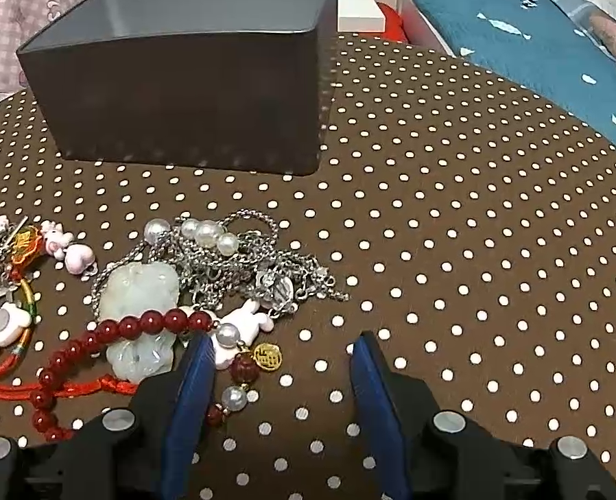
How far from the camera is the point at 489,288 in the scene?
0.149 m

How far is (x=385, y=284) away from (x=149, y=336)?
8.3cm

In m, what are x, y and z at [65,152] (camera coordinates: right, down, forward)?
(-0.129, -0.052, 0.195)

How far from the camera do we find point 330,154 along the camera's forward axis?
19.5 cm

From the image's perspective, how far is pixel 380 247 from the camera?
0.529ft

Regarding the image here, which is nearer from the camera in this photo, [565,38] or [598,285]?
[598,285]

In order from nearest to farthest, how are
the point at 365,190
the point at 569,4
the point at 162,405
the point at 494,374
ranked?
the point at 162,405
the point at 494,374
the point at 365,190
the point at 569,4

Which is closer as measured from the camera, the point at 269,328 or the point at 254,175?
the point at 269,328

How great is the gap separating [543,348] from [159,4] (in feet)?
0.759

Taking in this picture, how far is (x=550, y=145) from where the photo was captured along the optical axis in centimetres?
20.2

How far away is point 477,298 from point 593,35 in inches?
53.73

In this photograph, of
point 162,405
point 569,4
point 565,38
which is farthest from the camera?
point 569,4

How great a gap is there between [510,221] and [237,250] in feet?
0.377

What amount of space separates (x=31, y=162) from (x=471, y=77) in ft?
0.899

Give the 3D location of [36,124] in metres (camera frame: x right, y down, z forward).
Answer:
(-0.176, -0.081, 0.226)

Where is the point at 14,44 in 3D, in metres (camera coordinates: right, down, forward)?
(-0.490, -0.344, 0.523)

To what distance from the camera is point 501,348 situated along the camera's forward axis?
0.133 meters

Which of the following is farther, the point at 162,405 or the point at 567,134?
the point at 567,134

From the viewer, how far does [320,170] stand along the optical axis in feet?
0.620

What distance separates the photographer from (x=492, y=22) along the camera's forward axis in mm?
971

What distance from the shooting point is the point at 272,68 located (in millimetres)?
145

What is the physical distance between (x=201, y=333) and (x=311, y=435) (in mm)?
45

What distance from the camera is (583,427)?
11.3 cm
